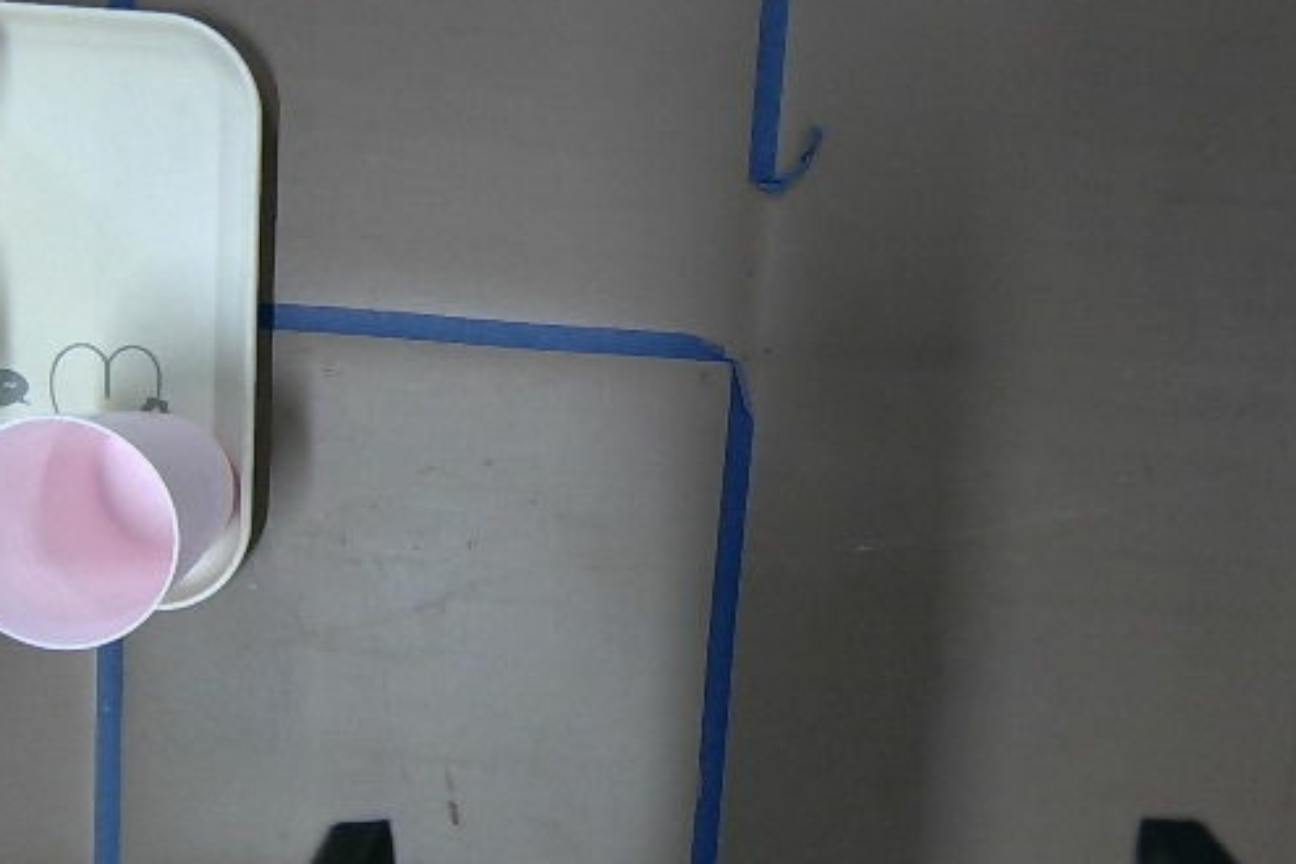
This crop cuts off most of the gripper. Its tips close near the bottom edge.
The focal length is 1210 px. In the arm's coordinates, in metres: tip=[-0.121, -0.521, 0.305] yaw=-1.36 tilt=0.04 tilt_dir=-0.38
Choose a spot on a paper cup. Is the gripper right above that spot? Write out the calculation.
Paper cup: pixel (74, 519)
Going straight down, the gripper lands at: (705, 489)
Error right in the image ≈ -0.232 m
Error up in the image ≈ -0.001 m
Image right, in the arm's axes = (cos(yaw), sin(yaw)) = (cos(-1.36), sin(-1.36)) = (0.209, -0.978)
Image up, in the arm's axes = (-sin(yaw), cos(yaw)) = (0.978, 0.209)
Move = error right · image right + error up · image up = -0.232 · (0.209, -0.978) + (-0.001) · (0.978, 0.209) = (-0.049, 0.227) m
Target = tip + move = (-0.121, -0.521) + (-0.049, 0.227) = (-0.170, -0.294) m
Length of the move = √((-0.049)² + 0.227²) = 0.232 m
Lined up (within 0.02 m)? 0.232 ≥ 0.02, so no
